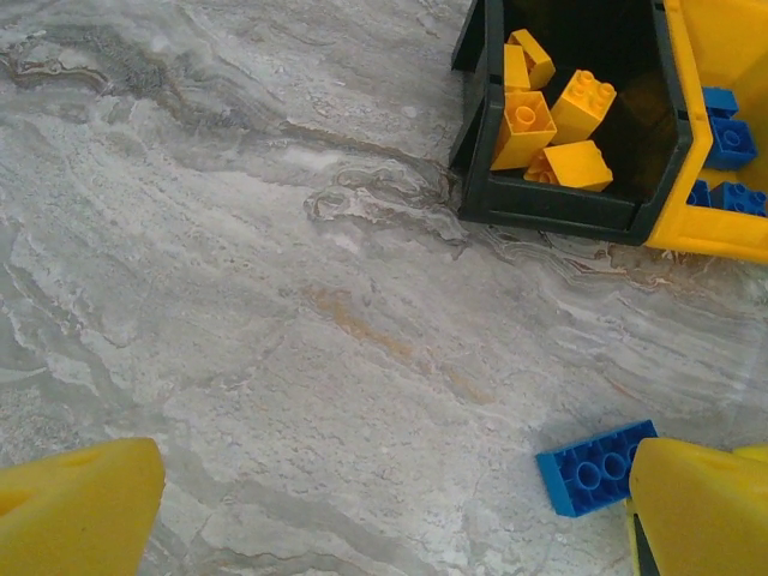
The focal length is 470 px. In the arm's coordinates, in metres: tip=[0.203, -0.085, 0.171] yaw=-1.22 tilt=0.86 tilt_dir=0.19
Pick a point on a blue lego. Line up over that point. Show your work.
Blue lego: pixel (585, 474)
Spot straight below the gripper: (340, 479)
Error right in the picture ≈ 0.125 m
Error up in the picture ≈ 0.002 m
Picture right, in the arm's axes = (cos(yaw), sin(yaw)) = (cos(-1.22), sin(-1.22)) = (0.344, -0.939)
Picture up, in the arm's axes = (-sin(yaw), cos(yaw)) = (0.939, 0.344)
Move = error right · picture right + error up · picture up = 0.125 · (0.344, -0.939) + 0.002 · (0.939, 0.344) = (0.045, -0.117) m
Target = tip + move = (0.203, -0.085) + (0.045, -0.117) = (0.248, -0.202) m
Distance to move = √(0.045² + (-0.117)²) = 0.125 m
Already lined up (within 0.02 m)? 0.125 ≥ 0.02, so no
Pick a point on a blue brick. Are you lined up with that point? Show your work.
Blue brick: pixel (721, 102)
Spot straight below the gripper: (340, 479)
Error right in the picture ≈ 0.267 m
Error up in the picture ≈ 0.255 m
Picture right, in the arm's axes = (cos(yaw), sin(yaw)) = (cos(-1.22), sin(-1.22)) = (0.344, -0.939)
Picture up, in the arm's axes = (-sin(yaw), cos(yaw)) = (0.939, 0.344)
Move = error right · picture right + error up · picture up = 0.267 · (0.344, -0.939) + 0.255 · (0.939, 0.344) = (0.331, -0.163) m
Target = tip + move = (0.203, -0.085) + (0.331, -0.163) = (0.534, -0.248) m
Distance to move = √(0.331² + (-0.163)²) = 0.369 m
Lined up (within 0.02 m)? 0.369 ≥ 0.02, so no
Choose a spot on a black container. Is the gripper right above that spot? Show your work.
Black container: pixel (617, 39)
Spot straight below the gripper: (340, 479)
Error right in the picture ≈ 0.181 m
Error up in the picture ≈ 0.289 m
Picture right, in the arm's axes = (cos(yaw), sin(yaw)) = (cos(-1.22), sin(-1.22)) = (0.344, -0.939)
Picture up, in the arm's axes = (-sin(yaw), cos(yaw)) = (0.939, 0.344)
Move = error right · picture right + error up · picture up = 0.181 · (0.344, -0.939) + 0.289 · (0.939, 0.344) = (0.334, -0.071) m
Target = tip + move = (0.203, -0.085) + (0.334, -0.071) = (0.537, -0.156) m
Distance to move = √(0.334² + (-0.071)²) = 0.341 m
Lined up (within 0.02 m)? 0.341 ≥ 0.02, so no
